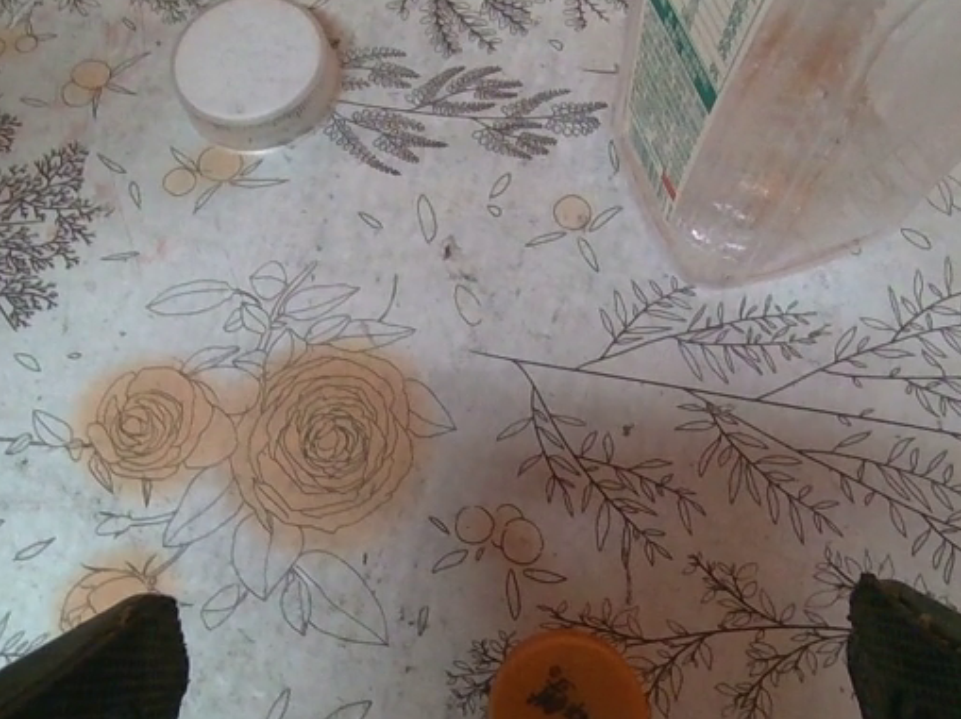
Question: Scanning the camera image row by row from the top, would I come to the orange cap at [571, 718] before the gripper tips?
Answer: No

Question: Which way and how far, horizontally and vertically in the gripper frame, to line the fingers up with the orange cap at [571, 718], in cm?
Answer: Right by 1.1 centimetres and down by 4.3 centimetres

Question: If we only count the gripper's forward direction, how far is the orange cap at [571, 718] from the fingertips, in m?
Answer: 0.019 metres

